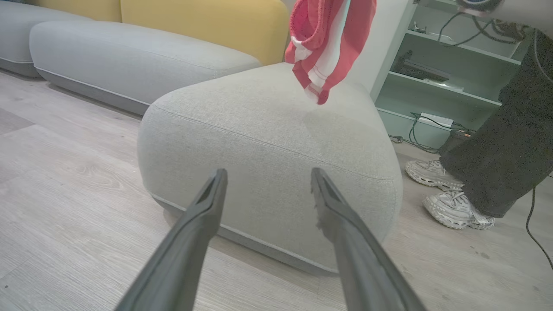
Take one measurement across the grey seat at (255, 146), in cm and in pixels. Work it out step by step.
True span: about 55.7 cm
Edge pixels: (153, 103), (400, 207)
Apparent span = sqrt((400 - 153)^2 + (207 - 103)^2) = 268 px
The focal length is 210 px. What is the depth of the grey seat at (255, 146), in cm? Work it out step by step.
Distance = focal length * true span / apparent span = 210 * 55.7 / 268 = 43.6 cm
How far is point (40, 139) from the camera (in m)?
0.797
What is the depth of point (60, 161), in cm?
72.4
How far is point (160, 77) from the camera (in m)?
0.917
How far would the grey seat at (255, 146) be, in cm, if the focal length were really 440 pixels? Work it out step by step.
Distance = focal length * true span / apparent span = 440 * 55.7 / 268 = 91.4 cm
